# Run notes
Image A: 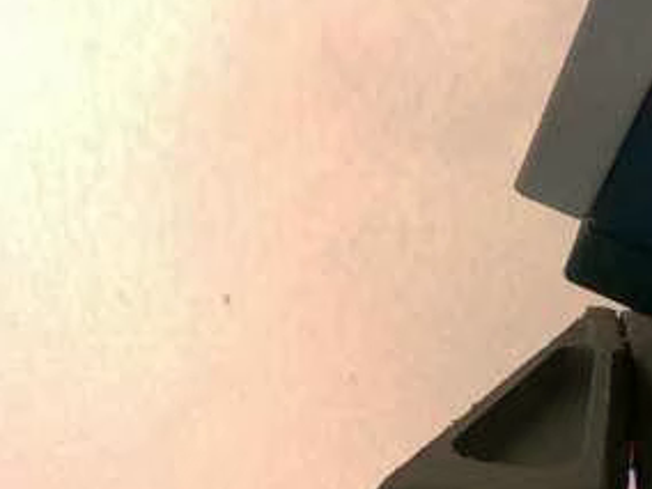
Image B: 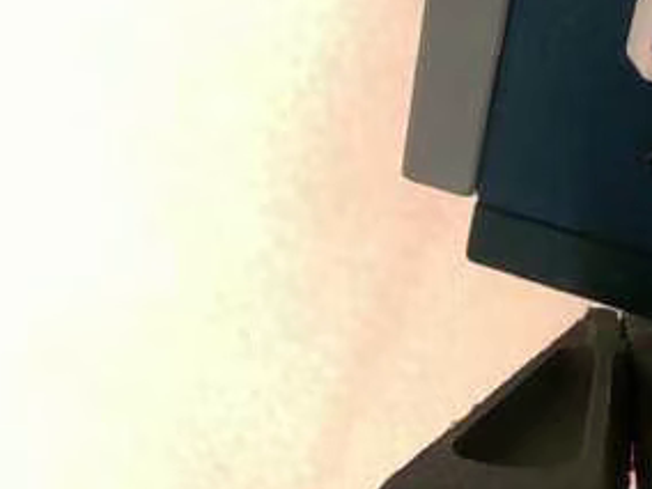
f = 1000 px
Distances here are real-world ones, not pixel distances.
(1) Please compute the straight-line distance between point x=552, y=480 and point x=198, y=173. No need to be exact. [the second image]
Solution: 19cm.
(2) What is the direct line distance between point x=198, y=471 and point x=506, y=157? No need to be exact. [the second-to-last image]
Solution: 17cm.
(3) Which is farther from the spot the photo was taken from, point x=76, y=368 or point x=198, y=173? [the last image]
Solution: Point x=76, y=368.
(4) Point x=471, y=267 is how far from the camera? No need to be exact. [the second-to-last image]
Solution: 25cm.
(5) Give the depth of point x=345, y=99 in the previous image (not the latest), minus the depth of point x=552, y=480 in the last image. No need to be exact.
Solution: 15cm.
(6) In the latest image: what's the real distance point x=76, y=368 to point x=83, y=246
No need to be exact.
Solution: 5cm.
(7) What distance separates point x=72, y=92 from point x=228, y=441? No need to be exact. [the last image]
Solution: 12cm.
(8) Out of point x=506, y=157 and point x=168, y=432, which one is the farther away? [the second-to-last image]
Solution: Point x=168, y=432.
